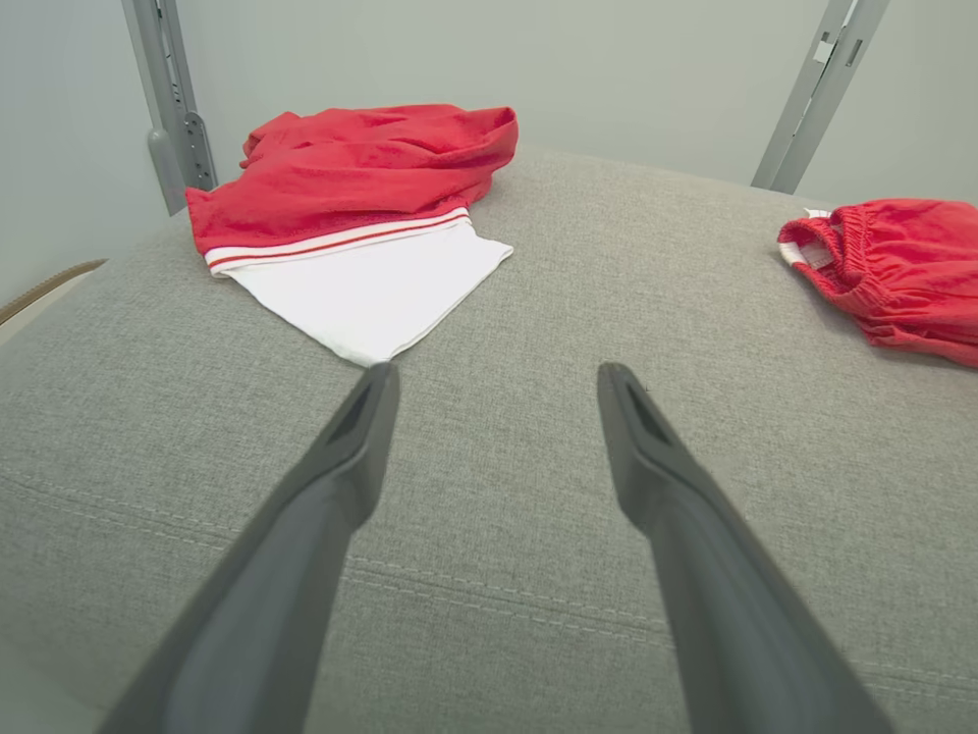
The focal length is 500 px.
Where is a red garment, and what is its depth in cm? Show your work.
Position in the image: (358, 176)
Opposite edges: (188, 204), (516, 143)
Span in pixels = √((516 - 188)² + (204 - 143)²) = 334 px
Actual span ≈ 22.5 cm
Distance = focal length · actual span / span in pixels = 500 · 22.5 / 334 = 33.7 cm
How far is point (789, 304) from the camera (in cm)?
31.7
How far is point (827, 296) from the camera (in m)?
0.311
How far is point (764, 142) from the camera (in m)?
0.775
